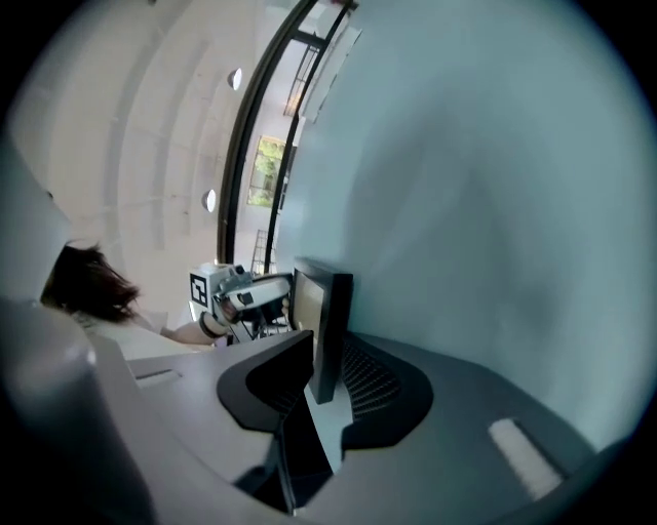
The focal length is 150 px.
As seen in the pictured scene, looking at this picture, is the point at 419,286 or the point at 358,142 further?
the point at 358,142

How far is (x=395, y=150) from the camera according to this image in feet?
0.283

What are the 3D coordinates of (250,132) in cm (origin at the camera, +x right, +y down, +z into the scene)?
(-30.5, -48.6, 47.3)

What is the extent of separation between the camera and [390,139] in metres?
0.090

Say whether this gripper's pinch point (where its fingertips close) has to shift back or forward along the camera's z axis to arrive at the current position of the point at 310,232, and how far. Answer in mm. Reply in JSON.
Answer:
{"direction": "forward", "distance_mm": 124}

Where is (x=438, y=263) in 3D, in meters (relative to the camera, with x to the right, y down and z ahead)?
(0.049, 0.003, 0.060)

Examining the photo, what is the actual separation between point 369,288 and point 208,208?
4.334 metres

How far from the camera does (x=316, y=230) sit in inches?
8.19

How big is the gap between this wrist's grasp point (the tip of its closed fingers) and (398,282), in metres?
0.065

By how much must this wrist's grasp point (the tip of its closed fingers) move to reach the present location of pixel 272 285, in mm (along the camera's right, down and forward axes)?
(-75, -9, 110)

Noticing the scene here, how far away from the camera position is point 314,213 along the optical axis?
222 millimetres

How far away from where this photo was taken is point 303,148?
0.376 meters

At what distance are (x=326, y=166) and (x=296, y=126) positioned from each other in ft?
1.791

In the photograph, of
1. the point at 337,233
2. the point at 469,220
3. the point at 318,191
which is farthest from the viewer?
the point at 318,191

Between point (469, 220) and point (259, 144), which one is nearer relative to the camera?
point (469, 220)

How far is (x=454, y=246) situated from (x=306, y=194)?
0.887 ft

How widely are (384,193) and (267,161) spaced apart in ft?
24.949

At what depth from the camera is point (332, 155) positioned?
18.5 cm

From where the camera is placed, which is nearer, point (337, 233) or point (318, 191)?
point (337, 233)

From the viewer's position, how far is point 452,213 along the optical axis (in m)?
0.055

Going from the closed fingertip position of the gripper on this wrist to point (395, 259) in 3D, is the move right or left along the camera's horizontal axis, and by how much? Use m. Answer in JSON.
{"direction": "right", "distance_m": 0.045}

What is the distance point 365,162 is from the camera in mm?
117

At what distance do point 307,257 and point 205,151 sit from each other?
620.6 centimetres

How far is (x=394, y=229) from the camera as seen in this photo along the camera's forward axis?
3.39 inches

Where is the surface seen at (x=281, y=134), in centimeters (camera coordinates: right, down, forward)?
(-191.5, -497.7, 523.3)

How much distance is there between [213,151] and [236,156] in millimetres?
5940

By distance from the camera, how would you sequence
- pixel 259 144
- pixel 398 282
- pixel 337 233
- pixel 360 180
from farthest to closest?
pixel 259 144 > pixel 337 233 > pixel 360 180 > pixel 398 282
